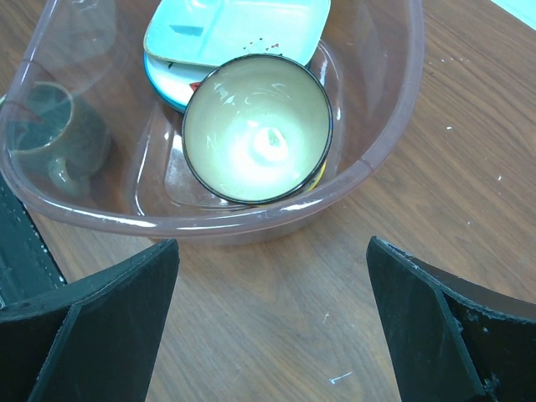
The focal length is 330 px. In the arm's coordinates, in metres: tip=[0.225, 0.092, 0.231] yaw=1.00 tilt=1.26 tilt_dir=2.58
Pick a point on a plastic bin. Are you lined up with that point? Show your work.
Plastic bin: pixel (86, 45)
Where the gripper would land if lowered straight down: (279, 298)
Offset right in the picture ≈ -0.204 m
Offset up in the picture ≈ 0.253 m
Picture right, in the arm's axes = (cos(yaw), sin(yaw)) = (cos(1.00), sin(1.00)) = (0.540, 0.841)
Picture up, in the arm's axes = (-sin(yaw), cos(yaw)) = (-0.841, 0.540)
Move = offset right * picture right + offset up * picture up = -0.204 * (0.540, 0.841) + 0.253 * (-0.841, 0.540) = (-0.323, -0.035) m
Target = tip + move = (0.225, 0.092) + (-0.323, -0.035) = (-0.098, 0.057) m
Length of the move = sqrt((-0.323)^2 + (-0.035)^2) = 0.325 m
Lined up (within 0.02 m)? 0.325 >= 0.02, so no
